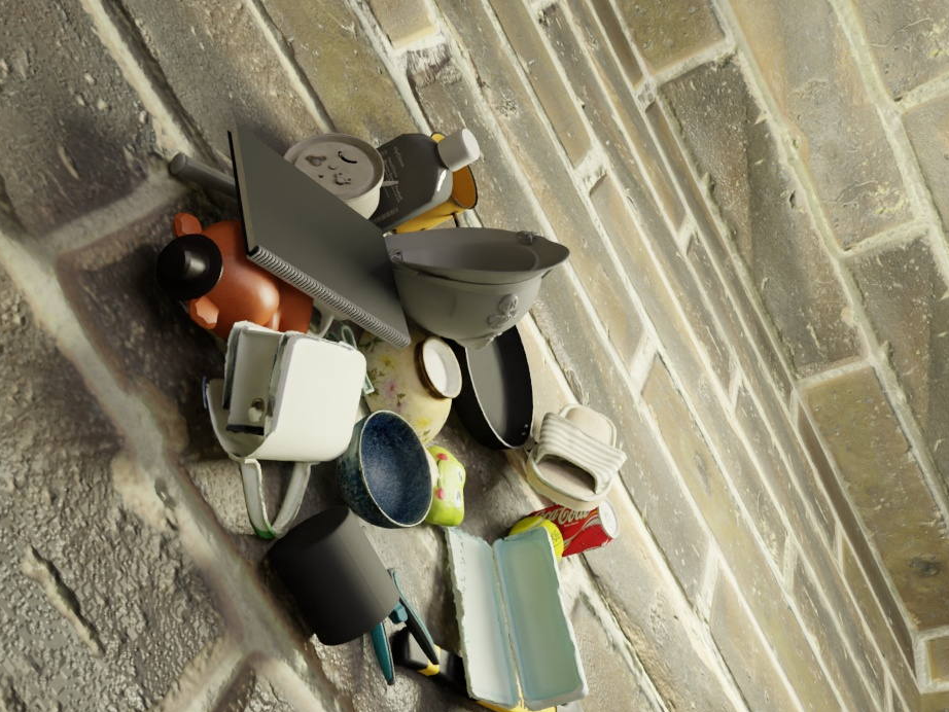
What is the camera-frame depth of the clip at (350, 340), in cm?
95.6
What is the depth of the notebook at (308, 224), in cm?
85.6
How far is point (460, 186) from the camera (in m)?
1.100
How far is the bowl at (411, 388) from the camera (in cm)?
102.7
